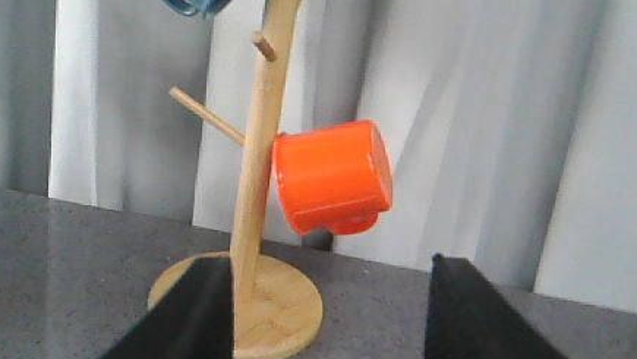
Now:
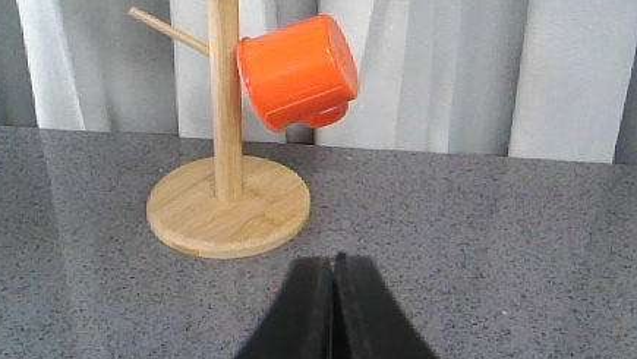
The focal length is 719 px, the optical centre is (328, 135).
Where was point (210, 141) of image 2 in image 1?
[224, 234]
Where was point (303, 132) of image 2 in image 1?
[321, 237]
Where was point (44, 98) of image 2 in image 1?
[60, 167]
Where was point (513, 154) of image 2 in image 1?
[538, 290]
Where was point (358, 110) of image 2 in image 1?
[382, 222]
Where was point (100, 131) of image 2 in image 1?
[111, 208]
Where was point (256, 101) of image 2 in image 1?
[286, 200]
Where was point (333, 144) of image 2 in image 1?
[351, 254]
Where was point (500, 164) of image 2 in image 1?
[524, 299]
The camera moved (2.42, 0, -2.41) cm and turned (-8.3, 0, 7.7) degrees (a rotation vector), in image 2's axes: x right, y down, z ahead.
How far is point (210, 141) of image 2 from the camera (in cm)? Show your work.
Match in image 1: (224, 234)
Lens distortion: small
Corrected for the turn = (224, 234) rotated by (8.3, 0, -7.7) degrees = (232, 142)
Parallax in x = 232 − 210 = 22 px
Pixels from centre = 232 − 328 = -96 px
Depth = (focal length × move right − pixels from centre × move ahead) / parallax = (719 × 2.42 − (-96) × (-2.41)) / 22 = (1739.98 − 231.36) / 22 = 1508.62 / 22 = 68.6 cm
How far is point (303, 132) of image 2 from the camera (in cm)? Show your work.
Match in image 1: (321, 237)
Lens distortion: small
Corrected for the turn = (321, 237) rotated by (8.3, 0, -7.7) degrees = (328, 132)
Parallax in x = 328 − 303 = 25 px
Pixels from centre = 328 − 328 = 0 px
Depth = (focal length × move right − pixels from centre × move ahead) / parallax = (719 × 2.42 − 0 × (-2.41)) / 25 = (1739.98 − 0) / 25 = 1739.98 / 25 = 69.6 cm
